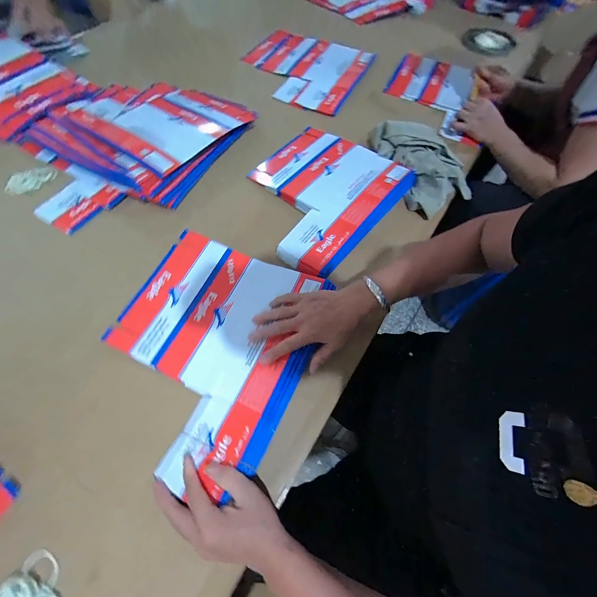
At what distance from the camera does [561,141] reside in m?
0.57

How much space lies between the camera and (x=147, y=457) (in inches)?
15.82

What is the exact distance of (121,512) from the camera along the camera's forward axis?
13.83 inches

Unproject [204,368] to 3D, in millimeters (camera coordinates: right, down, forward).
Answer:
(-143, 107, 415)

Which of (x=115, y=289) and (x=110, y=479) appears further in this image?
(x=115, y=289)

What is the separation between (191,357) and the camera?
1.381ft

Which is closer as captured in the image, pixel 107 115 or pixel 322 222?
pixel 322 222

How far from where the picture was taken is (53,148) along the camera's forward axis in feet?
2.01

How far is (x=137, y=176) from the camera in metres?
0.55

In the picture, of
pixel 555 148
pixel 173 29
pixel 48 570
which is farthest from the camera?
pixel 173 29

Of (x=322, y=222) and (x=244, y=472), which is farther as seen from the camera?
(x=322, y=222)

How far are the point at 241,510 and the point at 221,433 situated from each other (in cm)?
8.8

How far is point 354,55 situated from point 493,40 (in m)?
0.61

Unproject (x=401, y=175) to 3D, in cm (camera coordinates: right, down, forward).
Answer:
(22.6, -27.0, 59.7)

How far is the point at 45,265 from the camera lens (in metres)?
0.56

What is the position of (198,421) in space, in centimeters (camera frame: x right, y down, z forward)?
(-13.8, 16.9, 37.4)

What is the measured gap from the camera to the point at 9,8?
29.54 inches

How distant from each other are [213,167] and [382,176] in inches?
14.34

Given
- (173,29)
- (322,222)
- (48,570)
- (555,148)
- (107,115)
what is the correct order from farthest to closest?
(173,29) → (107,115) → (555,148) → (322,222) → (48,570)

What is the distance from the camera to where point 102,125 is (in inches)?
23.67

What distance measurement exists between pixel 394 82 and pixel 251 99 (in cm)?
47.0

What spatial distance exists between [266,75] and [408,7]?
0.70m

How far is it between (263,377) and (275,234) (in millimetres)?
319
